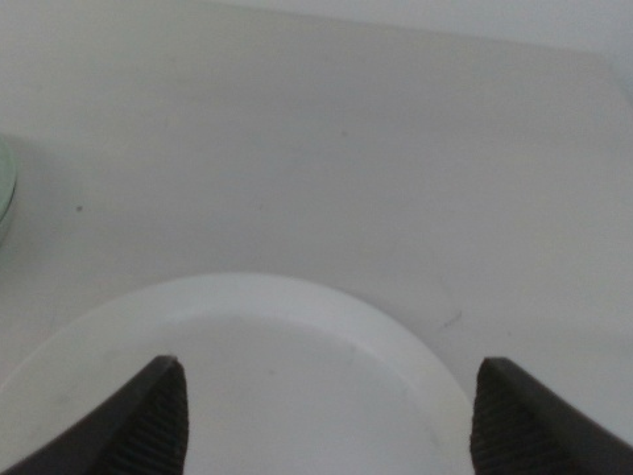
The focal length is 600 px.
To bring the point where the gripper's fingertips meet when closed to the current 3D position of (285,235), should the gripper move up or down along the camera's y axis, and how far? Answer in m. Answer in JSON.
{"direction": "up", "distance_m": 0.032}

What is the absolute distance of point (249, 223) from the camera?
0.34 metres

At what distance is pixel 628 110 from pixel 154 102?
0.38 metres

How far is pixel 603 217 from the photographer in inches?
14.82

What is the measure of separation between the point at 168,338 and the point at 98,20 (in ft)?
1.24

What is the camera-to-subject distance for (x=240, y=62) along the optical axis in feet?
1.63

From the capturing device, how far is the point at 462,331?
11.43 inches

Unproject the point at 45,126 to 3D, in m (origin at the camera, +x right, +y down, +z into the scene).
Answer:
(-0.180, -0.074, 0.394)

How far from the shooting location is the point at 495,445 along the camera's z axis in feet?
0.35

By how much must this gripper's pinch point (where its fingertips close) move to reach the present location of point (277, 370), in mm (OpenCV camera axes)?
(-21, 25, 137)

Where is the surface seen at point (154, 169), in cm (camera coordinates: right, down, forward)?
(-10.1, -4.2, 37.0)

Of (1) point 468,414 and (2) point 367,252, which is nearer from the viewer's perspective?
(1) point 468,414

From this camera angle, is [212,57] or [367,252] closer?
[367,252]

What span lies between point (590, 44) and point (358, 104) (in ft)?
0.90

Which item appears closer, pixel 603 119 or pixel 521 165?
pixel 521 165

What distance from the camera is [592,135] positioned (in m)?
0.46

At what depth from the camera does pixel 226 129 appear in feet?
1.36

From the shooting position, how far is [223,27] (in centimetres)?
54.5

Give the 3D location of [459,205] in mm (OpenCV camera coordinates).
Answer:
(89, -20, 372)

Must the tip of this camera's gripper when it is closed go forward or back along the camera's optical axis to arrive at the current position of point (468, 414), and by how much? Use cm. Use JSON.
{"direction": "forward", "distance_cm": 11.5}

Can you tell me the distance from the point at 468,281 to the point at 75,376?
7.75 inches

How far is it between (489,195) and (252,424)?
0.22 meters

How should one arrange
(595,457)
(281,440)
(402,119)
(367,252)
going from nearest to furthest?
(595,457)
(281,440)
(367,252)
(402,119)

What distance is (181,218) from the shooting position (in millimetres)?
336

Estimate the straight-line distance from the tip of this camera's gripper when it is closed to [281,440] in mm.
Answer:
124

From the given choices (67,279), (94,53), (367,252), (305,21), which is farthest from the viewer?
(305,21)

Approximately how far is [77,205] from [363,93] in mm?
242
